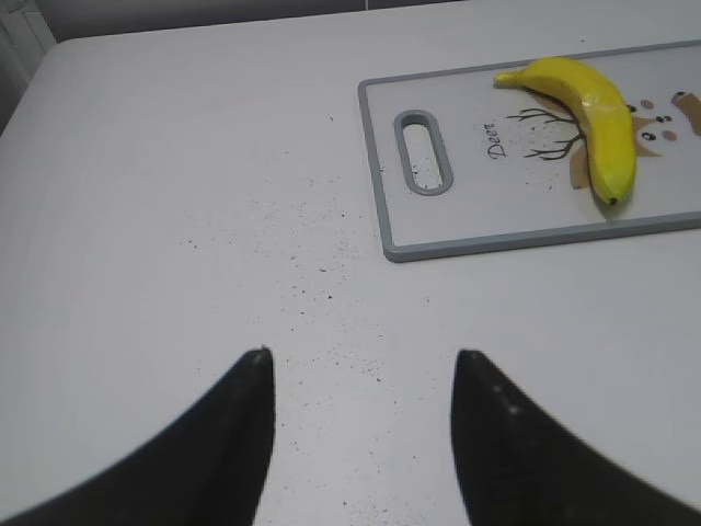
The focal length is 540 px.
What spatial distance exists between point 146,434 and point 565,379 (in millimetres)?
269

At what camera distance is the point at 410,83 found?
1.761 ft

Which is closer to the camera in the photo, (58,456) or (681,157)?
(58,456)

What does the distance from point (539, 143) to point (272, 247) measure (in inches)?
9.73

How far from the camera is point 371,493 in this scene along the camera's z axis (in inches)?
12.30

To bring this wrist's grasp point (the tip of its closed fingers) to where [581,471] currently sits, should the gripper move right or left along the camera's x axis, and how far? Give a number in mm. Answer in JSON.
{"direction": "right", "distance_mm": 28}

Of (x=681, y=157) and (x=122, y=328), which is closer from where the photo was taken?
(x=122, y=328)

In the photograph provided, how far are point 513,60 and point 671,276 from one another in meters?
0.28

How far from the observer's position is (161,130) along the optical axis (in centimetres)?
52.7

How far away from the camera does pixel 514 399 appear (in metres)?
0.09

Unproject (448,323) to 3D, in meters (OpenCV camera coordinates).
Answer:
(0.066, 0.054, 0.376)

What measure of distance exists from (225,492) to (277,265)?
0.34 meters

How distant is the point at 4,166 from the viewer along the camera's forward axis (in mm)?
511

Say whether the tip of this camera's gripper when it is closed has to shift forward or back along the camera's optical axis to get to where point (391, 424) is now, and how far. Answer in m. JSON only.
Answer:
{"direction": "forward", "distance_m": 0.216}

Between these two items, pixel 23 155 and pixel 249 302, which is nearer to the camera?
pixel 249 302

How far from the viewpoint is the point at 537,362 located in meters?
0.35

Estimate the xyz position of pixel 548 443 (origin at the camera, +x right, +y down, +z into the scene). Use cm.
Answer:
(2.9, 2.9, 8.1)

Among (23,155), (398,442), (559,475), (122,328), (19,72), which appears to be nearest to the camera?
(559,475)

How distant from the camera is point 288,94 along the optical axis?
549 millimetres

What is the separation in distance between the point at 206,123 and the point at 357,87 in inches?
6.11

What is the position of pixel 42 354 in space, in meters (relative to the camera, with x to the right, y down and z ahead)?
(-0.220, 0.076, 0.383)

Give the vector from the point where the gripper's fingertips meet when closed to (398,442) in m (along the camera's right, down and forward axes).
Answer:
(0.025, 0.086, 0.209)

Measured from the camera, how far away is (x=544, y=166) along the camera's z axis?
452mm

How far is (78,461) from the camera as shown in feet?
1.10

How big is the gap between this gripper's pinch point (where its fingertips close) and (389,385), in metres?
0.24

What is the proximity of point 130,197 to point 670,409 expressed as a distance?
1.435 feet

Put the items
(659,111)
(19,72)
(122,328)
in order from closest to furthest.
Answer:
1. (122,328)
2. (659,111)
3. (19,72)
